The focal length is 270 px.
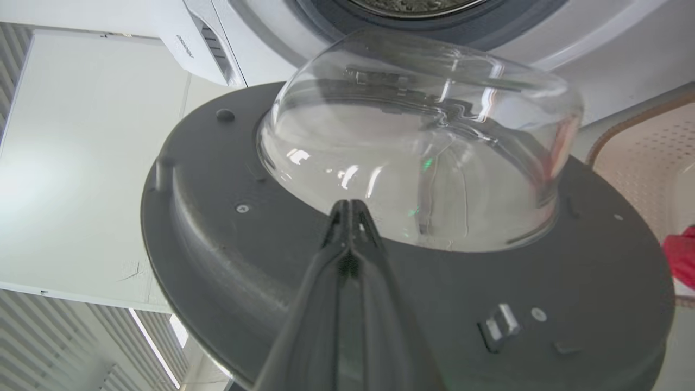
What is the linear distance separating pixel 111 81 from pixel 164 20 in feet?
3.775

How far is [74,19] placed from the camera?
1.168 m

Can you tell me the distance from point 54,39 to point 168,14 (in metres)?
1.453

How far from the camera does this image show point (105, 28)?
1208 mm

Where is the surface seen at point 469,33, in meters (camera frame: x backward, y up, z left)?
(-0.379, 0.230, -0.180)

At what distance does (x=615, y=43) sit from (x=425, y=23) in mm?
252

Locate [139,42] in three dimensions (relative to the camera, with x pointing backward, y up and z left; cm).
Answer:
(-121.6, 70.7, 95.8)

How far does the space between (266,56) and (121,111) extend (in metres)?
1.129

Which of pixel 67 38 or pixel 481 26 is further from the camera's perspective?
pixel 67 38

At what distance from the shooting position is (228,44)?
0.423m

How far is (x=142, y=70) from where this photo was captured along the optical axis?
1207mm

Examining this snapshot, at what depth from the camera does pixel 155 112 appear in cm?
117.7

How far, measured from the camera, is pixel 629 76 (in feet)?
1.249

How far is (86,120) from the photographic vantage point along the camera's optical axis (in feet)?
3.716

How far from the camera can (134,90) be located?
1194 mm

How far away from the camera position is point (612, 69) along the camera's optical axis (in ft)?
1.216

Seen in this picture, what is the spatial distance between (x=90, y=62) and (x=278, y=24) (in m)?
1.378

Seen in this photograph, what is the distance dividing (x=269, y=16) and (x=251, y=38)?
4.5 cm

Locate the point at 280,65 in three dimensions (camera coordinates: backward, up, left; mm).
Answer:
(-457, 219, 110)
